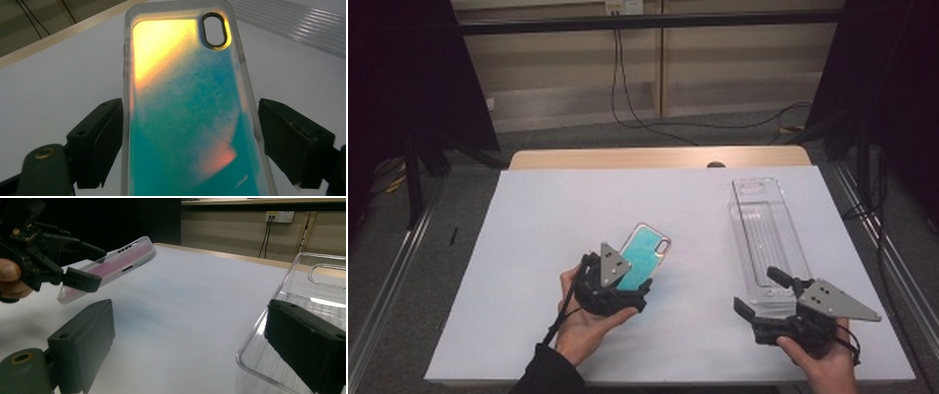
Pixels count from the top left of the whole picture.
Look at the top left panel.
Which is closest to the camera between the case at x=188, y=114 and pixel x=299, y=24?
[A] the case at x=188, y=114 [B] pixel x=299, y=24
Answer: A
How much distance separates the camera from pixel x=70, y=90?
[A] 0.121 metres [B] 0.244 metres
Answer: B
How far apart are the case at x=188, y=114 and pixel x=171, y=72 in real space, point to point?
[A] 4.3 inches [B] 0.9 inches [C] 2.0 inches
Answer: B
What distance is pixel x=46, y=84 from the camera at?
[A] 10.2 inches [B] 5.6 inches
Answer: A
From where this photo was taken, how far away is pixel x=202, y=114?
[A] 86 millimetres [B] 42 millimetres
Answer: A
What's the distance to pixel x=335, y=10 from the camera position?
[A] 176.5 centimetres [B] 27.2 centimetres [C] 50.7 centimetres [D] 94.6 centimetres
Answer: B
